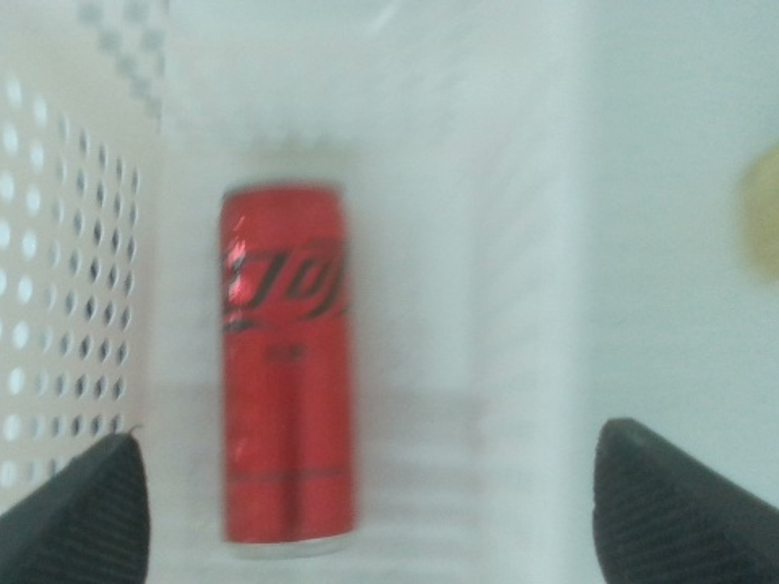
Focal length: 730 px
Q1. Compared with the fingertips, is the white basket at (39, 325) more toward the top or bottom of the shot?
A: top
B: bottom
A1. A: top

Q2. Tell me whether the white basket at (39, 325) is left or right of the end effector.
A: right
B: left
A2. B: left

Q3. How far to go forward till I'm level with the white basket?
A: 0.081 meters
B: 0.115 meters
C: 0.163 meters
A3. B: 0.115 meters

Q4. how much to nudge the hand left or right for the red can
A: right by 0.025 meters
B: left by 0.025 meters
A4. B: left by 0.025 meters

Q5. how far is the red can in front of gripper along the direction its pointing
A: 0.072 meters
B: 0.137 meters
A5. B: 0.137 meters

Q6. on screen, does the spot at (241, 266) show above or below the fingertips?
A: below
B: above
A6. B: above

